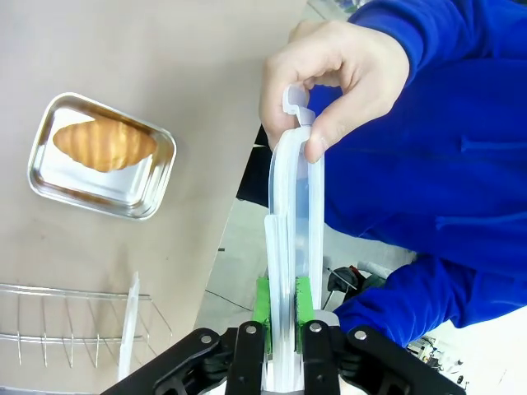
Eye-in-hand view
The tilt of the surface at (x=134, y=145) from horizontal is 22 deg.
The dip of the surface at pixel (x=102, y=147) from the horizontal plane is 20 deg.
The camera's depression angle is 48 deg.
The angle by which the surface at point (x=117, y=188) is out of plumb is 88 deg.
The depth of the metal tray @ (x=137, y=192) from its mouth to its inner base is 2.0 inches.
